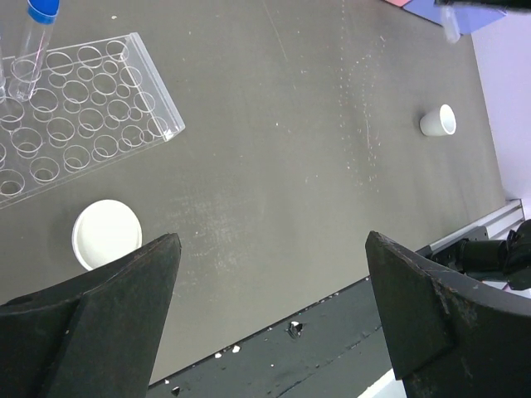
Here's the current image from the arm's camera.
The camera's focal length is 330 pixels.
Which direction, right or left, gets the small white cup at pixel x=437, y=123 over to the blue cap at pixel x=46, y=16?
left
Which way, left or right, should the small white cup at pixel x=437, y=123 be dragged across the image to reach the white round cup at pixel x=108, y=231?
left
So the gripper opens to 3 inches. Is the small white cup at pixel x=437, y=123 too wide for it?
nope
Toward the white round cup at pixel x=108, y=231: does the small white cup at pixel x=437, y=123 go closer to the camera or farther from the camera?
closer
